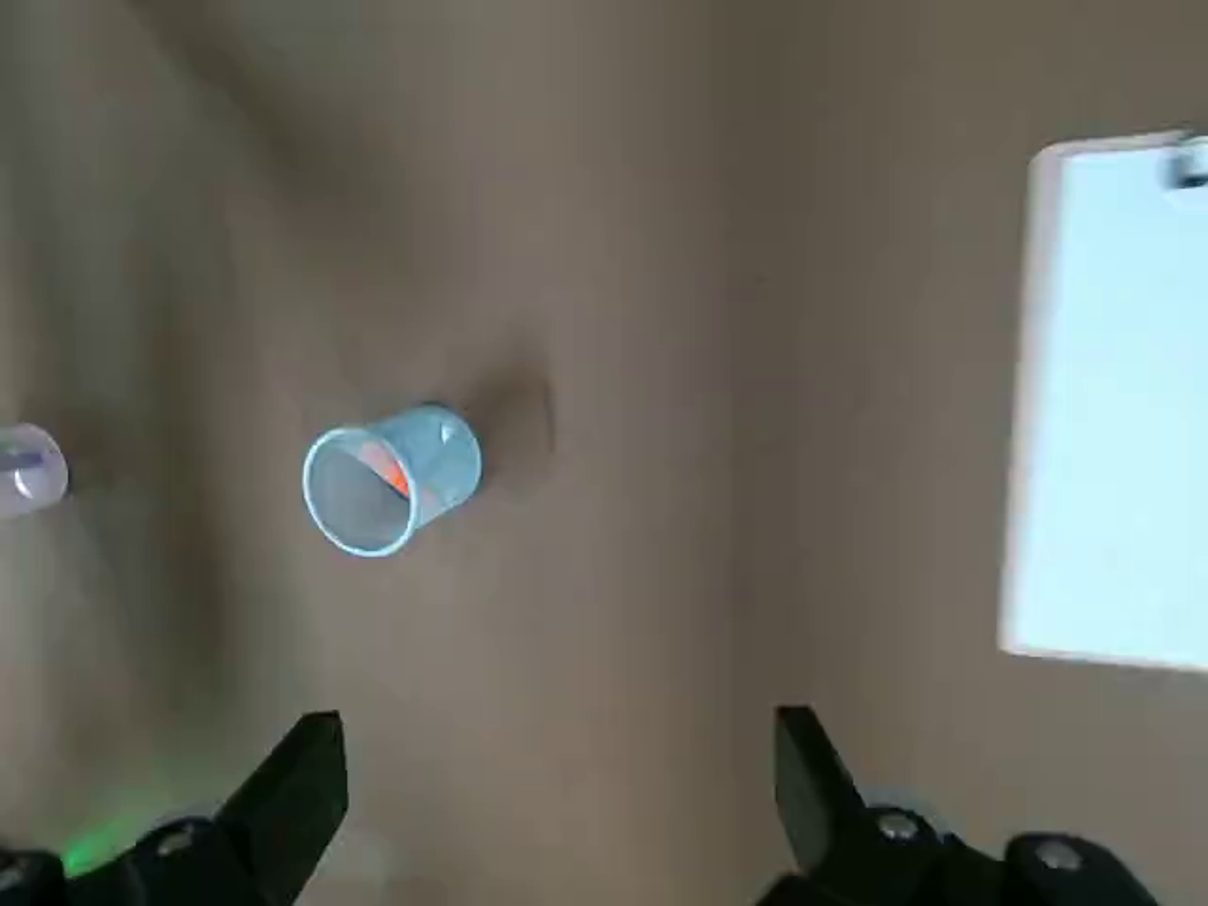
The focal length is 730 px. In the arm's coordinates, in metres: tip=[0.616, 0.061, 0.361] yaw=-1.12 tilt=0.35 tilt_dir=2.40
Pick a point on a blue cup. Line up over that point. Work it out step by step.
Blue cup: pixel (380, 480)
Where the gripper would land: (766, 415)
Offset right in the image ≈ -0.277 m
Offset up in the image ≈ -0.056 m
Image right, in the arm's axes = (cos(yaw), sin(yaw)) = (cos(-1.12), sin(-1.12)) = (0.436, -0.900)
Image up, in the arm's axes = (-sin(yaw), cos(yaw)) = (0.900, 0.436)
Move = offset right * image right + offset up * image up = -0.277 * (0.436, -0.900) + (-0.056) * (0.900, 0.436) = (-0.171, 0.225) m
Target = tip + move = (0.616, 0.061) + (-0.171, 0.225) = (0.445, 0.286) m
Distance to move = sqrt((-0.171)^2 + 0.225^2) = 0.283 m
Lined up before moving (within 0.02 m)? 0.283 >= 0.02, so no
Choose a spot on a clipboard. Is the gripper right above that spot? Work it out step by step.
Clipboard: pixel (1105, 565)
Where the gripper would land: (766, 415)
Offset right in the image ≈ 0.207 m
Offset up in the image ≈ -0.084 m
Image right, in the arm's axes = (cos(yaw), sin(yaw)) = (cos(-1.12), sin(-1.12)) = (0.436, -0.900)
Image up, in the arm's axes = (-sin(yaw), cos(yaw)) = (0.900, 0.436)
Move = offset right * image right + offset up * image up = 0.207 * (0.436, -0.900) + (-0.084) * (0.900, 0.436) = (0.015, -0.223) m
Target = tip + move = (0.616, 0.061) + (0.015, -0.223) = (0.631, -0.162) m
Distance to move = sqrt(0.015^2 + (-0.223)^2) = 0.224 m
Lined up (within 0.02 m)? 0.224 >= 0.02, so no
